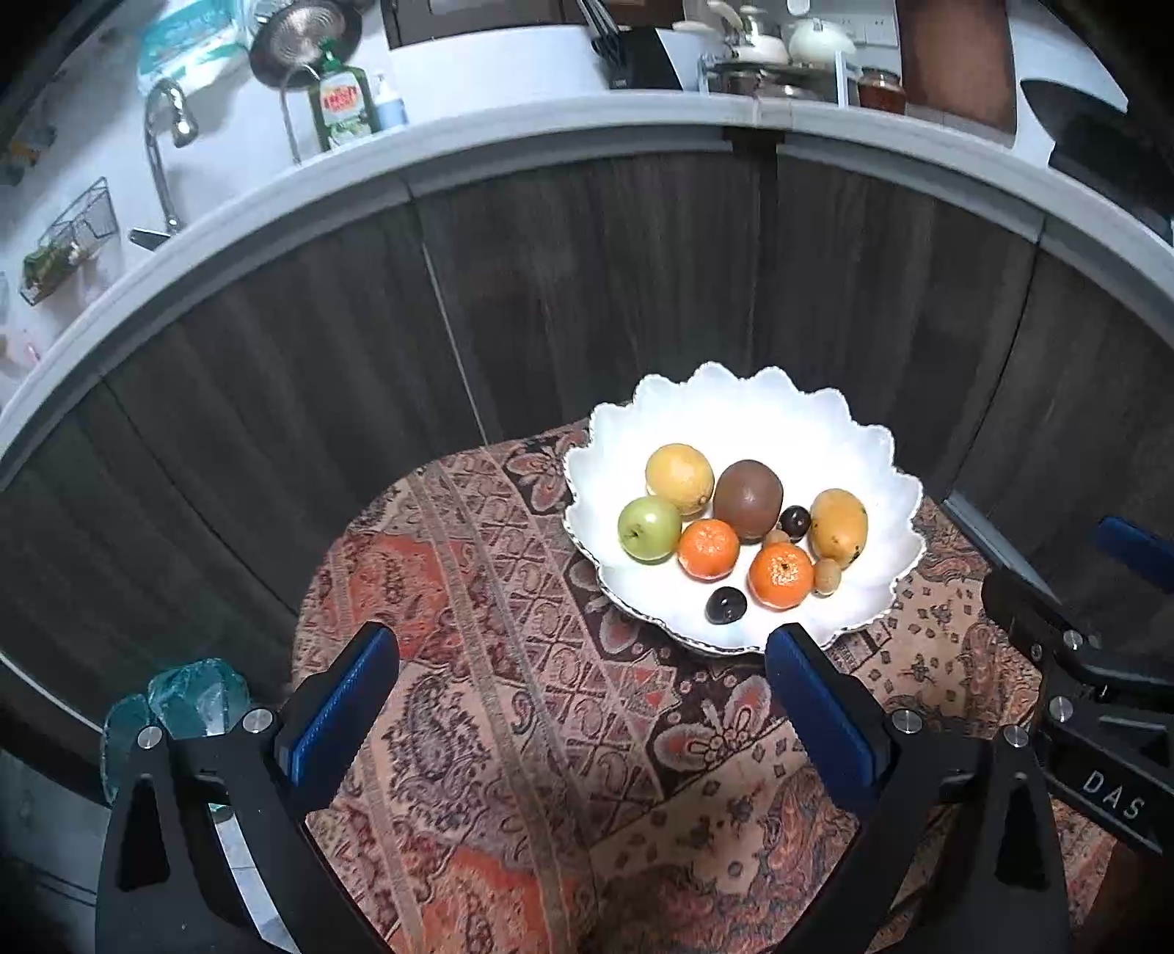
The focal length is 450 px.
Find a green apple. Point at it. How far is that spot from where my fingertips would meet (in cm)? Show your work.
Where the fingertips would meet: pixel (580, 615), depth ~ 13.1 cm
Green apple: pixel (650, 521), depth ~ 32.1 cm
Ahead = object depth - fingertip depth = 32.1 - 13.1 = 19.0 cm
Right of the fingertips ~ 5.0 cm
Down from the fingertips ~ -1.8 cm
Total distance = sqrt(ahead**2 + right**2 + down**2) = sqrt(19.0**2 + 5.0**2 + (-1.8)**2) = 19.7 cm
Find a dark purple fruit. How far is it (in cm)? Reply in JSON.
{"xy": [727, 604], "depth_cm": 29.2}
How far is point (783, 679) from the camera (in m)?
0.098
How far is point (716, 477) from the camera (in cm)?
39.4
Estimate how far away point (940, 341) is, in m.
0.345
